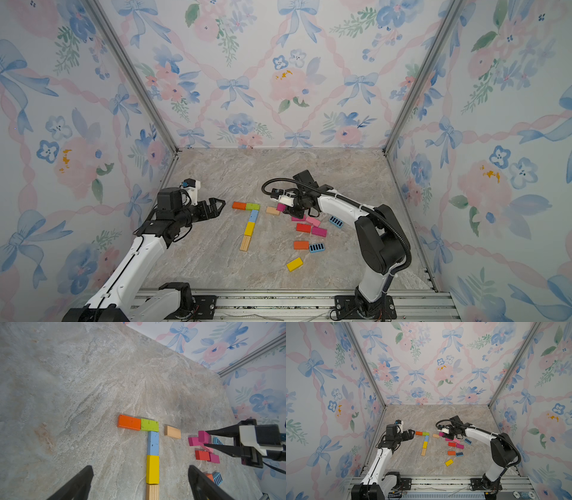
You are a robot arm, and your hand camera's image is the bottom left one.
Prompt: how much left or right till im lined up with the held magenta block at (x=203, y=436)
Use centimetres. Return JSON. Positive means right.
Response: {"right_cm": 17.1}

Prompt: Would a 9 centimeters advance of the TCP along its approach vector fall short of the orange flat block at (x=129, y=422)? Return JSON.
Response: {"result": true}

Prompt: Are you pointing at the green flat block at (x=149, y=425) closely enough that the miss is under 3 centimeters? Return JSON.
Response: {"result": false}

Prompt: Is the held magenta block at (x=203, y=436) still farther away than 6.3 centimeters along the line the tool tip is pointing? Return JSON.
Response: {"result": true}

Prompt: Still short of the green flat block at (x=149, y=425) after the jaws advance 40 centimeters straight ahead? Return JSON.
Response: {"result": false}

